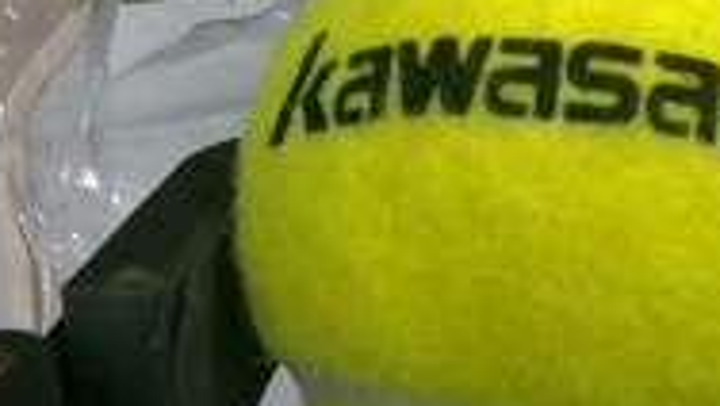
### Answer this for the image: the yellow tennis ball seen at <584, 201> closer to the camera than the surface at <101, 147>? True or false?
true

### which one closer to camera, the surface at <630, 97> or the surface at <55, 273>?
the surface at <630, 97>

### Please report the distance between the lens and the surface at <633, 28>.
0.059 meters

